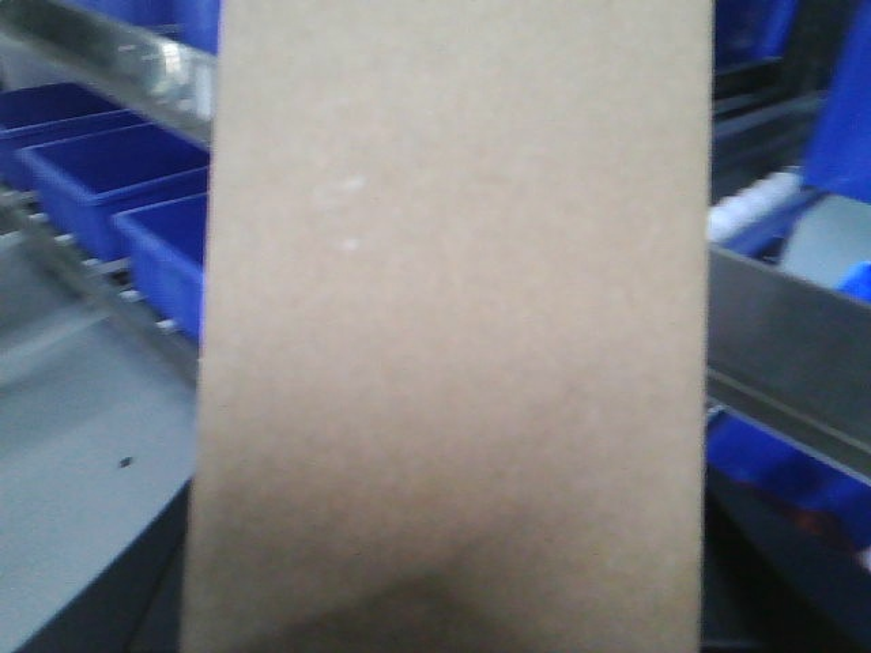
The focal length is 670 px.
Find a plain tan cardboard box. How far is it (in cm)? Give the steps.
Location: (452, 414)
Edge pixels: (209, 321), (702, 331)
Size in the image = sqrt((702 - 209)^2 + (331 - 321)^2) = 493 px
Real size: about 5.8 cm
Distance from the camera = focal length * real size / size in the image = 670 * 5.8 / 493 = 7.9 cm
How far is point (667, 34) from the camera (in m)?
0.080
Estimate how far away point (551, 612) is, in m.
0.075
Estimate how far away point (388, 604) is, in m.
0.075
